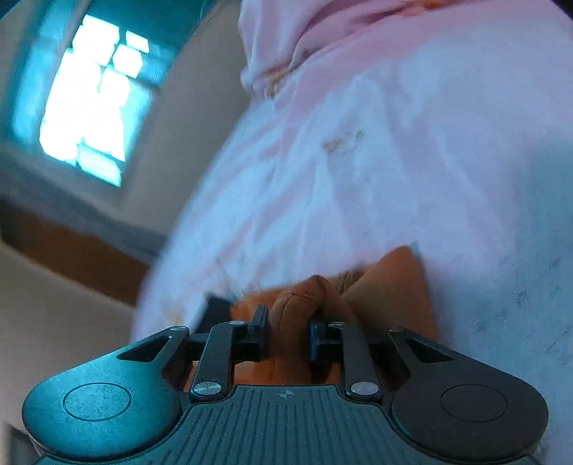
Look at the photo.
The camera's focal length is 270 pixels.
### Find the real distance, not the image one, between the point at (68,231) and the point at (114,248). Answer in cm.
47.8

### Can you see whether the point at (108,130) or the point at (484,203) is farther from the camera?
point at (108,130)

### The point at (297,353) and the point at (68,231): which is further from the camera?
point at (68,231)

